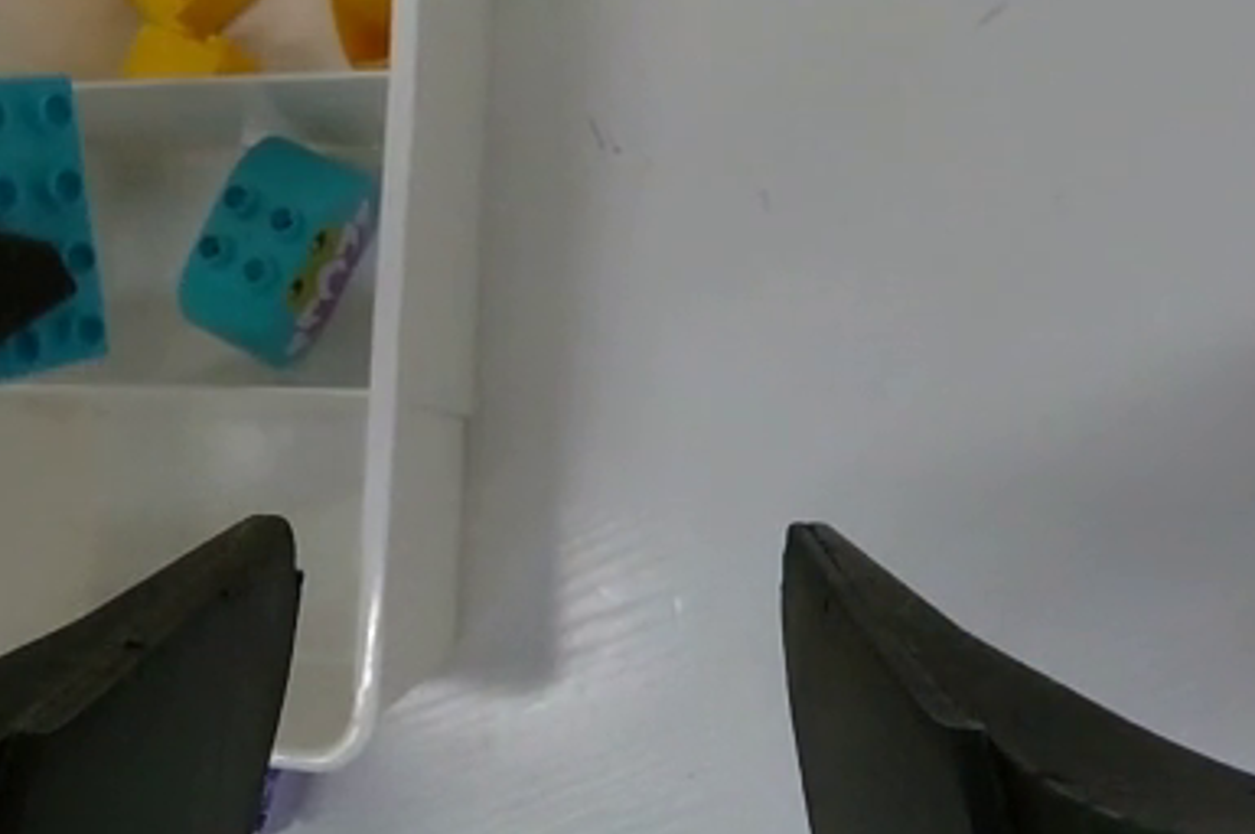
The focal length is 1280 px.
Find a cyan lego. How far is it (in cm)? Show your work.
Location: (288, 226)
Edge pixels: (232, 345), (325, 158)
Apparent span = √((325 − 232)² + (345 − 158)²) = 209 px
Real span ≈ 6.0 cm
Depth = focal length × real span / apparent span = 1280 × 6.0 / 209 = 36.7 cm
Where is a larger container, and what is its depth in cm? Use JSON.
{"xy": [44, 493], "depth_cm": 38.5}
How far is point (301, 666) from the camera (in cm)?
38.8
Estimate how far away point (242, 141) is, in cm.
40.5
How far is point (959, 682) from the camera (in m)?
0.094
